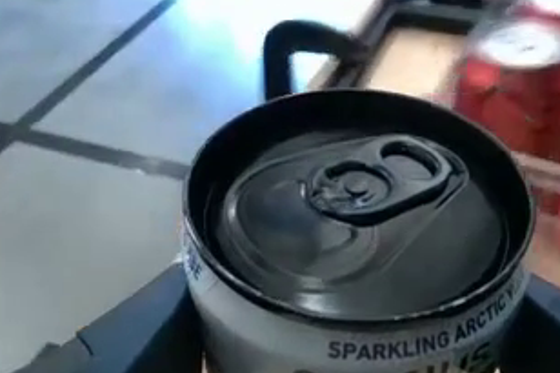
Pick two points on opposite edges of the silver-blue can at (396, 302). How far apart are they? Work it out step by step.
Real span ≈ 4.8 cm
Edge pixels: (193, 302), (520, 302)
Span in pixels = 520 - 193 = 327 px
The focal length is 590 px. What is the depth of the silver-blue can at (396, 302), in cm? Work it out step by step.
Distance from the camera = focal length · real span / span in pixels = 590 · 4.8 / 327 = 8.7 cm
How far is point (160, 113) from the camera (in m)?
1.99
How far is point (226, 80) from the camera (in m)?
2.13
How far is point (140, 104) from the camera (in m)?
2.04
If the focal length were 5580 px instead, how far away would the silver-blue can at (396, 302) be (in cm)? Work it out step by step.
Distance from the camera = focal length · real span / span in pixels = 5580 · 4.8 / 327 = 81.9 cm
